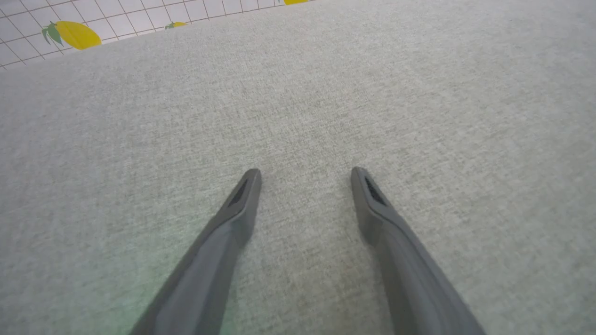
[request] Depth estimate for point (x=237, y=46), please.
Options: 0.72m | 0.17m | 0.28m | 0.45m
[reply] 0.17m
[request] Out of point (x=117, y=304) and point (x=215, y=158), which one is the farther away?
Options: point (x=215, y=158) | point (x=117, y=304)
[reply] point (x=215, y=158)
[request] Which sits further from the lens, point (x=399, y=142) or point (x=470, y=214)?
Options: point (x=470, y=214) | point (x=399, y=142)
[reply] point (x=399, y=142)
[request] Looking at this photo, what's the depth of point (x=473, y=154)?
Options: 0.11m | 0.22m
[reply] 0.11m
